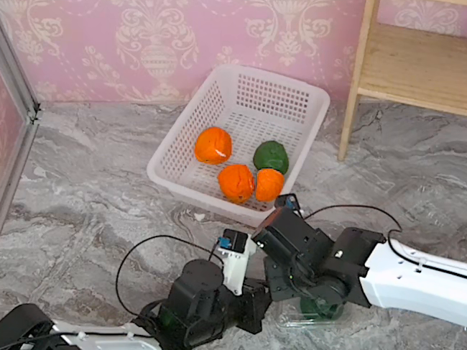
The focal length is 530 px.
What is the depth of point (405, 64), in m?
1.00
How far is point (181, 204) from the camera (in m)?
1.06
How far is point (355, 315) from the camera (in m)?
0.92
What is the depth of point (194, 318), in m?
0.70
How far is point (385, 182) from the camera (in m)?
1.09
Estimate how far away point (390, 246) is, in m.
0.59
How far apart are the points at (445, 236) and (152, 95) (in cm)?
71.1
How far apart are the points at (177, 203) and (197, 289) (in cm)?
39.8
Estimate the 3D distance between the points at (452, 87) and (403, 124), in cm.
24.4
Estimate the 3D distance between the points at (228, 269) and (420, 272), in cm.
33.0
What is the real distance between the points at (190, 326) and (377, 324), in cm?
36.8
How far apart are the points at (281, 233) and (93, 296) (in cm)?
45.9
